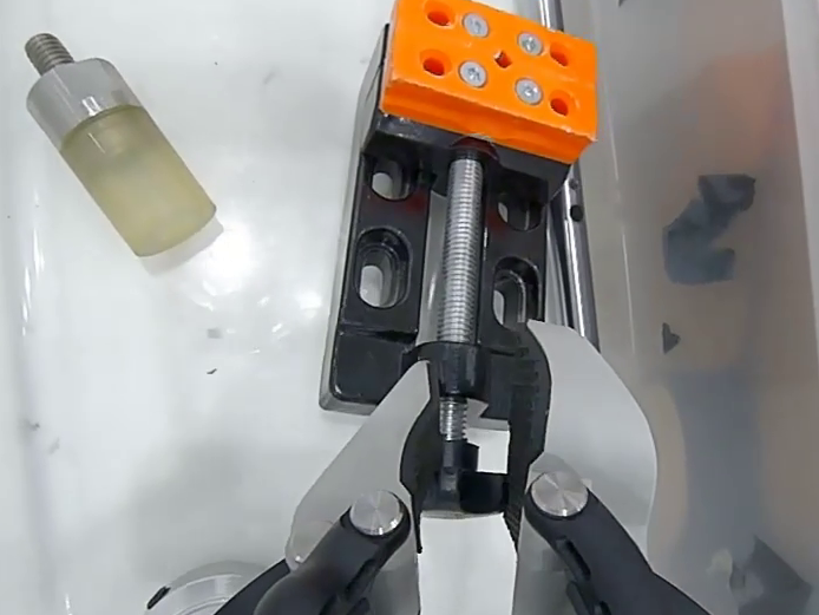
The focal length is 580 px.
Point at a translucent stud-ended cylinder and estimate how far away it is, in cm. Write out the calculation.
Pixel: (125, 162)
Opposite edges: (33, 37), (185, 245)
Span in the image = √((185 - 33)² + (245 - 37)²) = 258 px
Actual span ≈ 6.4 cm
Depth = focal length · actual span / span in the image = 580 · 6.4 / 258 = 14.4 cm
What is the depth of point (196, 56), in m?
0.17
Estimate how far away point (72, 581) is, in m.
0.16
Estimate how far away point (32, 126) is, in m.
0.16
